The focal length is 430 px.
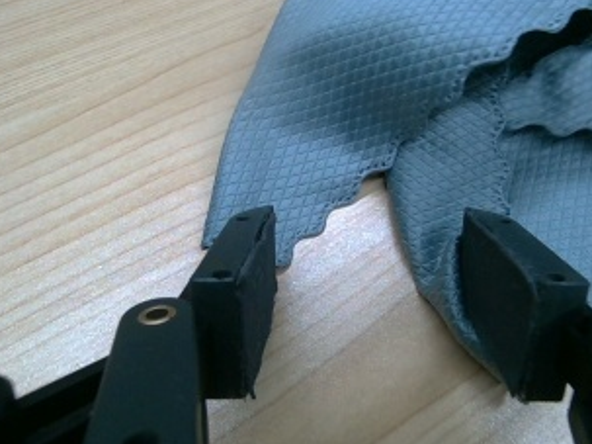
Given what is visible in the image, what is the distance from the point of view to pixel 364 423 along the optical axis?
0.093m

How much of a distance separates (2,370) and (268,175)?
77 millimetres

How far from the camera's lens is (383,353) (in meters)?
0.101

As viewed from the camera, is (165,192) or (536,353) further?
(165,192)

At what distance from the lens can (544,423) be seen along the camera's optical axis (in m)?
0.091

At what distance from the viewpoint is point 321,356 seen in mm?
101

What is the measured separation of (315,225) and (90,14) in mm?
136

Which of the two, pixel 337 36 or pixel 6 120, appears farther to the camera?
pixel 6 120

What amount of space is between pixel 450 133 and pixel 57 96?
0.131 metres

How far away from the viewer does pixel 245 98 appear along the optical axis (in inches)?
4.58

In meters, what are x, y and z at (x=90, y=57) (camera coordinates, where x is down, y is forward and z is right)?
(-0.061, 0.161, -0.075)

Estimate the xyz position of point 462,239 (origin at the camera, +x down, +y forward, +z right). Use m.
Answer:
(0.004, 0.091, 0.037)

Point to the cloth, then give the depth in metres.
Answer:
[362, 79], 0.116 metres

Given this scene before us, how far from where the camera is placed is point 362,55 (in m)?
0.115

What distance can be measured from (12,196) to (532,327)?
0.139m

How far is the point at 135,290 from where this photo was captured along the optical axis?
11.2 cm

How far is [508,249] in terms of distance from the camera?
0.073 metres

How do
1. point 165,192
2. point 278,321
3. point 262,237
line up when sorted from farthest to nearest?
point 165,192 → point 278,321 → point 262,237
